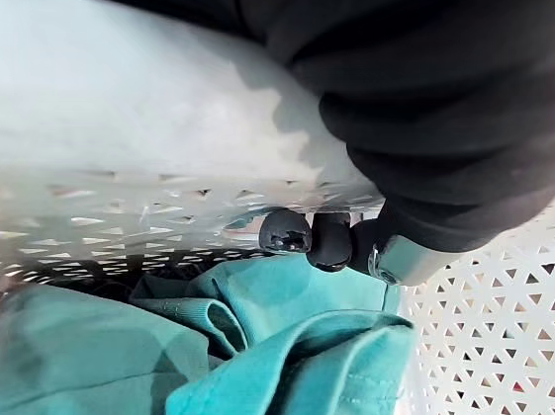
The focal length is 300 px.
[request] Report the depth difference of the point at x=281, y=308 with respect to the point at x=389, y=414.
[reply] 5.8 cm
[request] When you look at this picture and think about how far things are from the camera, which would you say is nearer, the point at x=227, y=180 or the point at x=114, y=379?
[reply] the point at x=227, y=180
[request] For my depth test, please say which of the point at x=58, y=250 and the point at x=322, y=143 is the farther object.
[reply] the point at x=58, y=250
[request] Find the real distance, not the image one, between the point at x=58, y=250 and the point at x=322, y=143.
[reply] 11.9 cm
